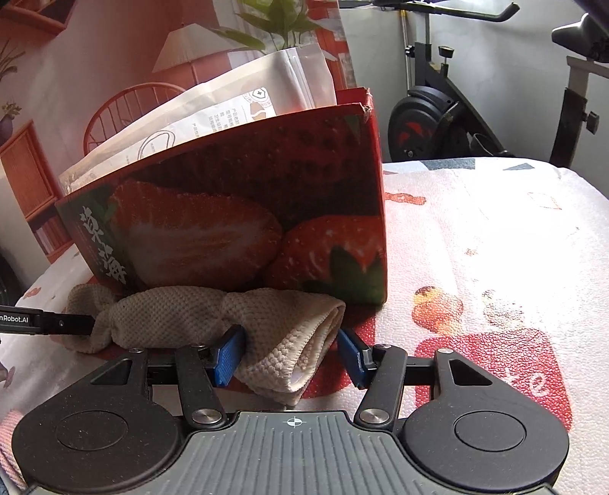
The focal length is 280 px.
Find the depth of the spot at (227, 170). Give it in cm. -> 15.2
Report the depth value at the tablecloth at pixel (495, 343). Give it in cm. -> 13.4
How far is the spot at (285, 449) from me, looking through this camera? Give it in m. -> 0.046
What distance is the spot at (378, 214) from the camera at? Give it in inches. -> 5.8
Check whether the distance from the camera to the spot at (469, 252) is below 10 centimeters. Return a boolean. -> false
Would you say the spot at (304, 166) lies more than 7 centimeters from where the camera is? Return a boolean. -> true
